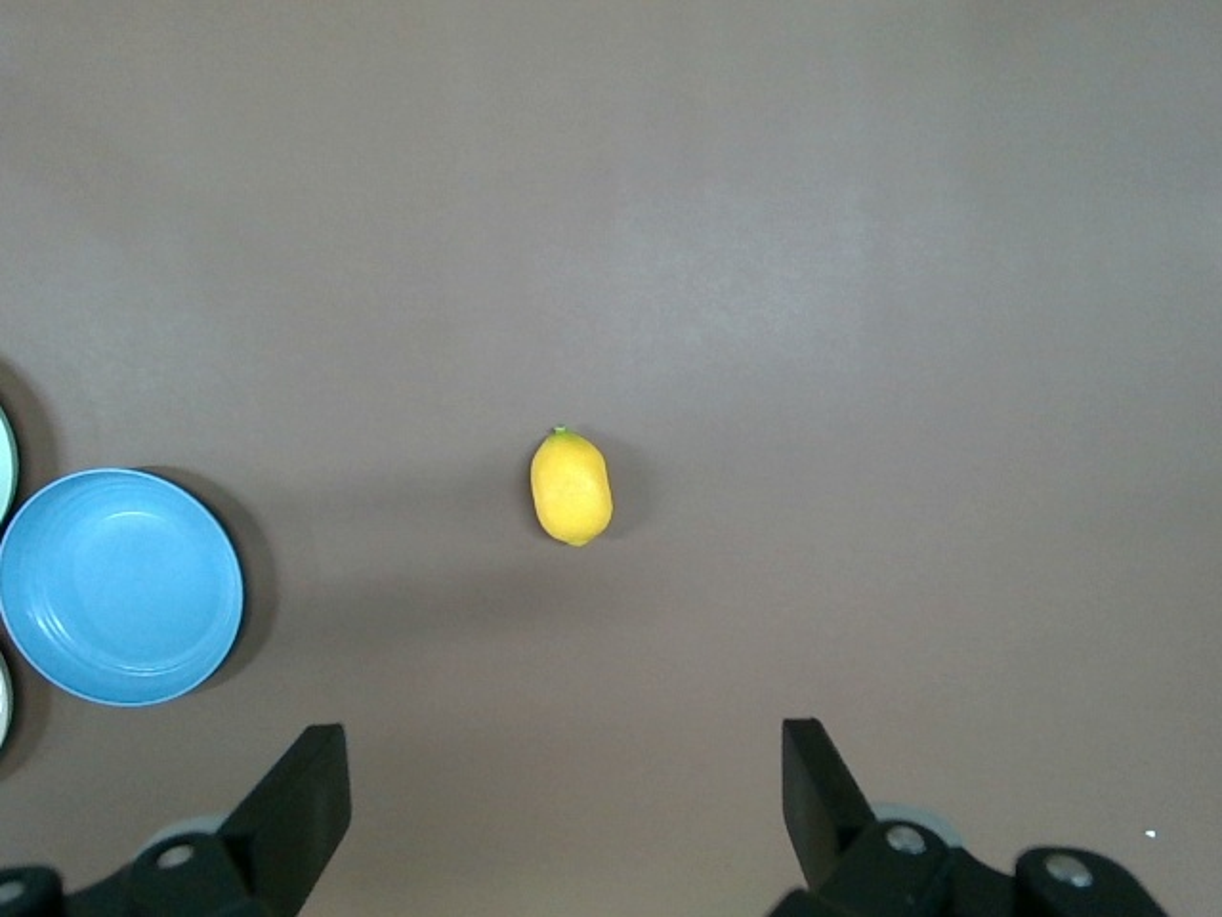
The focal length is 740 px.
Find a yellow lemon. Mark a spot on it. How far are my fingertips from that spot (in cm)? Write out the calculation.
Where the fingertips would meet: pixel (566, 730), depth ≈ 16.4 cm
Yellow lemon: pixel (573, 490), depth ≈ 55.3 cm
Ahead = object depth - fingertip depth = 55.3 - 16.4 = 38.9 cm
Right of the fingertips ≈ -2.0 cm
Down from the fingertips ≈ -3.9 cm
Distance = sqrt(ahead^2 + right^2 + down^2) = sqrt(38.9^2 + (-2.0)^2 + (-3.9)^2) = 39.1 cm
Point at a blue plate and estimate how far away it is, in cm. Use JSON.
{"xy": [117, 583], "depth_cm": 61.0}
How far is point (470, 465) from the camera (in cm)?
60.4
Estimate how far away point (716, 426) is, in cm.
60.0
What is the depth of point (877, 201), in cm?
57.7
